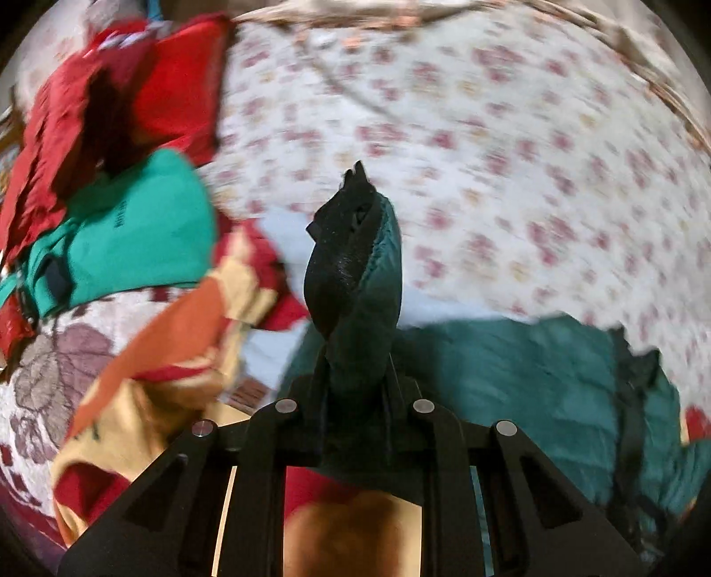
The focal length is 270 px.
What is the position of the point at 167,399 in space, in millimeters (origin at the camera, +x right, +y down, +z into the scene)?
(-157, 92, 181)

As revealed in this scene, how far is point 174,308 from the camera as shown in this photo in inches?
9.06

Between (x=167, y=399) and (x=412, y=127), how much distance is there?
0.42 metres

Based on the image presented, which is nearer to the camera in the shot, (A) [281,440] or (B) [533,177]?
(A) [281,440]

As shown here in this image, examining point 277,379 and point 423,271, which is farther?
point 423,271

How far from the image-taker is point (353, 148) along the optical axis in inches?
13.14

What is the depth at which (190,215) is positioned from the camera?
0.866ft

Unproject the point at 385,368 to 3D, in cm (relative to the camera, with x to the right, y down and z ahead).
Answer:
(1.2, 2.7, 9.2)

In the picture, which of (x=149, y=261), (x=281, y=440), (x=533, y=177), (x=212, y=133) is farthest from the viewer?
(x=212, y=133)

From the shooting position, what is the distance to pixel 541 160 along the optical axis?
0.27 metres

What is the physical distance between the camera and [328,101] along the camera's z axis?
33.2 cm

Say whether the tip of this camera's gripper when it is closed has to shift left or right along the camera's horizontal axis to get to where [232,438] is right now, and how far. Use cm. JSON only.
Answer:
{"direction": "left", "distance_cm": 3.5}

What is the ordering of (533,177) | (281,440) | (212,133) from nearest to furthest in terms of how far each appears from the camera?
1. (281,440)
2. (533,177)
3. (212,133)

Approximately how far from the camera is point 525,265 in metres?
0.30

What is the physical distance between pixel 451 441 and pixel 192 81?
0.50m

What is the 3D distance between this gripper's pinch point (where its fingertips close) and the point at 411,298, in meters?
0.18

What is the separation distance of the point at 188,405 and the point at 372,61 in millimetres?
469

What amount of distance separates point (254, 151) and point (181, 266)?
221mm

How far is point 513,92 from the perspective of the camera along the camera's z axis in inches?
9.56

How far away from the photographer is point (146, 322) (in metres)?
0.21

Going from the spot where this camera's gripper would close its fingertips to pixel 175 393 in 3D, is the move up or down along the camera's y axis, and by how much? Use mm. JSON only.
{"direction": "down", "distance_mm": 53}

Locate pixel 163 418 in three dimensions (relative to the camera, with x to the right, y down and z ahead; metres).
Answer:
(-0.155, 0.104, 0.168)

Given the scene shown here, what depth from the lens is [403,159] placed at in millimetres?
327

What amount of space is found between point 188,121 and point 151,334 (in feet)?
1.06

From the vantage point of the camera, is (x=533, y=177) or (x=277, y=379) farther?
(x=533, y=177)

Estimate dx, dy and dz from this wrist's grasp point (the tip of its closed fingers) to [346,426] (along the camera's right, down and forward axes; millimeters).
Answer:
(-2, 15, -38)

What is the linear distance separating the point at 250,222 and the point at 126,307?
16.7 centimetres
